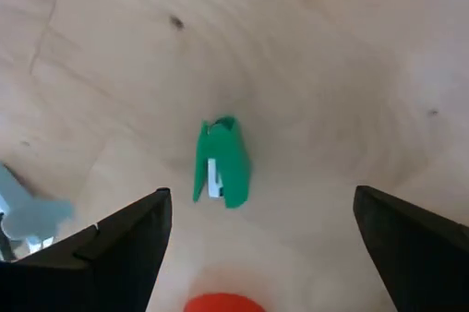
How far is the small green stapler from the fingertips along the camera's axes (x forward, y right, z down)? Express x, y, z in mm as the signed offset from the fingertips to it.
16, -16, -13
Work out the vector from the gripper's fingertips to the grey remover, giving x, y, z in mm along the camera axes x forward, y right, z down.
37, -126, 11
